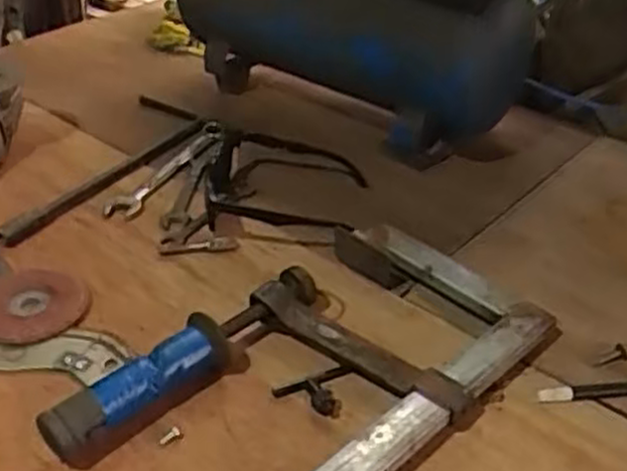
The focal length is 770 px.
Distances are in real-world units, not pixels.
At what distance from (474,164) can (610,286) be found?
0.721ft

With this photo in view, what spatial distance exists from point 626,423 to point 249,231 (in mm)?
345

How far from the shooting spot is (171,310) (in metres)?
0.616

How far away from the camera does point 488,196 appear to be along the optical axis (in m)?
0.762

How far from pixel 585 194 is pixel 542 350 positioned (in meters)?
0.241

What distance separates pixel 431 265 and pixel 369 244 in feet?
0.197

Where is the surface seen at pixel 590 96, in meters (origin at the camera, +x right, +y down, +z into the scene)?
(0.307, -0.153, 0.861)

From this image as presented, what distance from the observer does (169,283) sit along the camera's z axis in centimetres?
64.6

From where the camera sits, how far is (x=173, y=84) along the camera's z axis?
98.4 cm

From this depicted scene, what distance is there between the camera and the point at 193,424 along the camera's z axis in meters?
0.526

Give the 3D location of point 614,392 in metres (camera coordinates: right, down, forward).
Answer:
(0.212, 0.110, 0.546)

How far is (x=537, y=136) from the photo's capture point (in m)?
0.852

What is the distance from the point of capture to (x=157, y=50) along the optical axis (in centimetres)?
103.8

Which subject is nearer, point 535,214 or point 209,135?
point 535,214

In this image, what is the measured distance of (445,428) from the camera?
512 millimetres

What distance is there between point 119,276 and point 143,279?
2.1 cm

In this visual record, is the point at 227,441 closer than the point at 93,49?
Yes

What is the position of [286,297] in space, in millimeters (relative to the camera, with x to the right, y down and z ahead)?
(-21, 47, 591)

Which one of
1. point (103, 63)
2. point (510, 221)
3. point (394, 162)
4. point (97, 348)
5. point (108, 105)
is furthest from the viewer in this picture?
point (103, 63)

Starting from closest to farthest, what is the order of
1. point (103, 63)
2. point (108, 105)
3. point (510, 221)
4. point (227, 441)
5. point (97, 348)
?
point (227, 441), point (97, 348), point (510, 221), point (108, 105), point (103, 63)

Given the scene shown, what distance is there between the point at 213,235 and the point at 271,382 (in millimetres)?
185

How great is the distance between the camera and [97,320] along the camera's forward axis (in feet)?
1.983

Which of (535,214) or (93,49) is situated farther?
(93,49)
